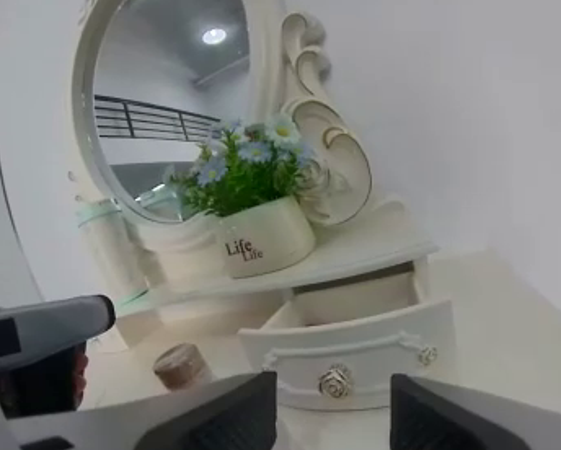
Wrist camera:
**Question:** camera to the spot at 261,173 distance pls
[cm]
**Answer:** Estimated at 28.1 centimeters.

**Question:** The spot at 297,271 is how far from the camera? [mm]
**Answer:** 263 millimeters, roughly.

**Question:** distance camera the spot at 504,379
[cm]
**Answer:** 11.7 centimeters from the camera.

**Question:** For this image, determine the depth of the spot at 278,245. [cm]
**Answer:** 27.6 centimeters from the camera.

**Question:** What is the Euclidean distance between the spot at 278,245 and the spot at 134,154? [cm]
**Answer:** Somewhere around 41.5 centimeters.

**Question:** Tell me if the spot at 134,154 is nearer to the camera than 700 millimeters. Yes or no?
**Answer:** Yes.

